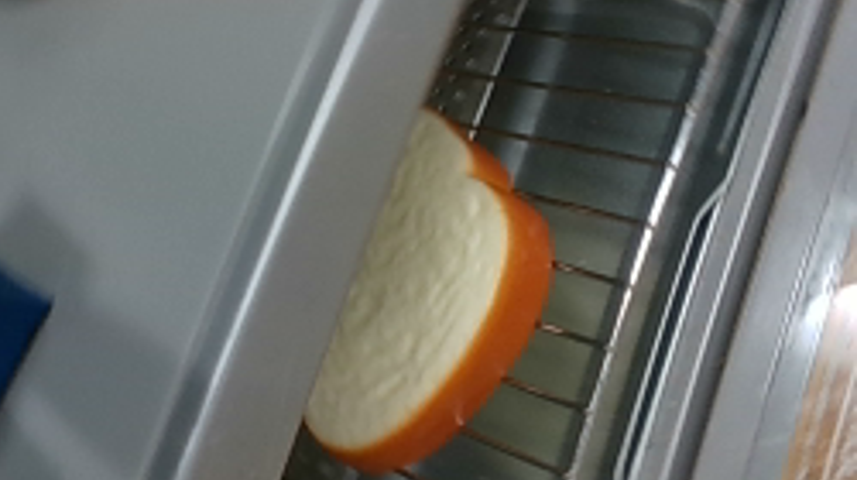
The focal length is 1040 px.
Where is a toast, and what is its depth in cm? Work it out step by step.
Location: (437, 286)
Endpoints: (376, 472), (500, 163)
Apparent size = sqrt((500 - 376)^2 + (472 - 163)^2) = 333 px
Real size ≈ 9.8 cm
Distance = focal length * real size / apparent size = 1040 * 9.8 / 333 = 30.6 cm
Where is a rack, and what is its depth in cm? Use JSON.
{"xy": [625, 149], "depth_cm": 38.3}
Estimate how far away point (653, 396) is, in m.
0.33
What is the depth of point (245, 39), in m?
0.25
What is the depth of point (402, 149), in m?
0.24
